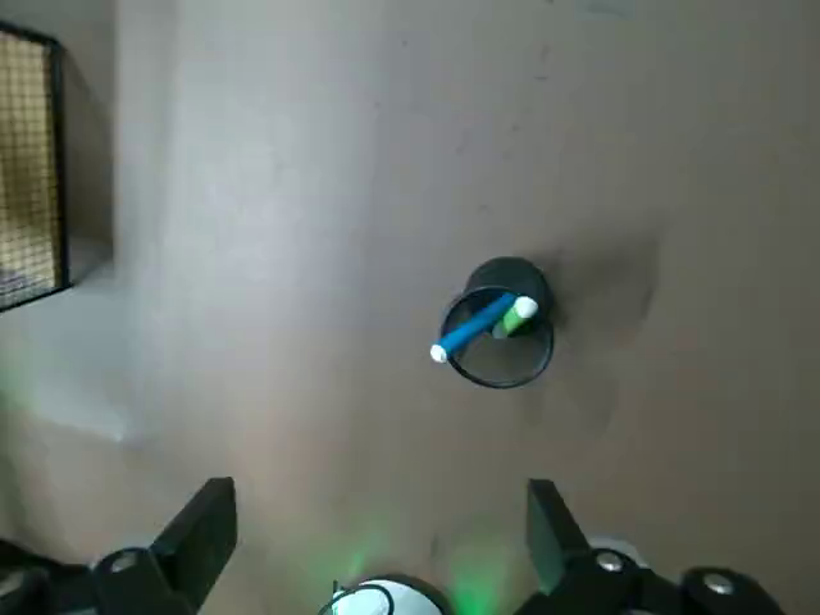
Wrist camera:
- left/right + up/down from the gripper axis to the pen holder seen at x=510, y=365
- right by 9.7 centimeters; down by 3.0 centimeters
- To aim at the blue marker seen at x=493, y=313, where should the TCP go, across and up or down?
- right by 7.0 centimeters; up by 2.6 centimeters
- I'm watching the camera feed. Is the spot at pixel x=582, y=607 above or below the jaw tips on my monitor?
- below
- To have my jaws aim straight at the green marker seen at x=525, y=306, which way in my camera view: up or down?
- up
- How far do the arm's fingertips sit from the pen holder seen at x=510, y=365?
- 30.8 centimeters
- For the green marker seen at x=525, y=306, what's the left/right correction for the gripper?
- right by 9.0 centimeters
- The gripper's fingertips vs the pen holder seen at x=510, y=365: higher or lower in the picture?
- lower
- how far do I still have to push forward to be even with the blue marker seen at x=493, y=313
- 22.9 centimeters
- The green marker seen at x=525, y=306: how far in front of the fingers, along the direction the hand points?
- 20.6 centimeters
